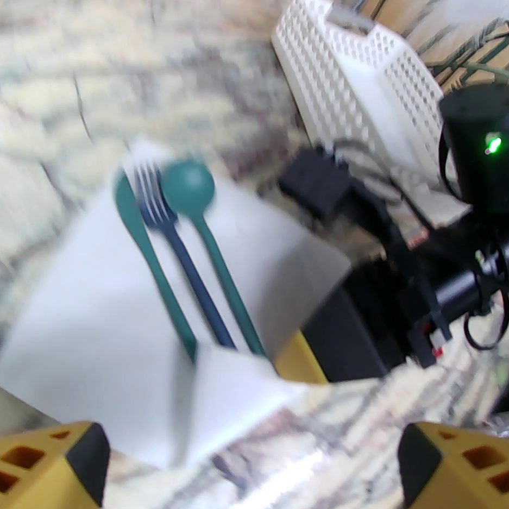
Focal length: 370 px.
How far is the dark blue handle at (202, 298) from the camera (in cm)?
23.8
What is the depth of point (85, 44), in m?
0.270
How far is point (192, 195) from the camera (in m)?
0.232
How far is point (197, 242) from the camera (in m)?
0.242
